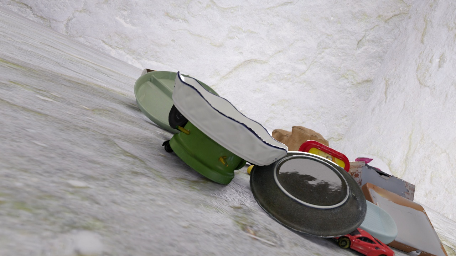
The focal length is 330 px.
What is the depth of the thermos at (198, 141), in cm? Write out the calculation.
Edges: (170, 110), (243, 166)
Physical size across the view ≈ 19.0 cm
Size in pixels = sqrt((243 - 170)^2 + (166 - 110)^2) = 92 px
Distance = focal length * physical size / size in pixels = 330 * 19.0 / 92 = 68.2 cm
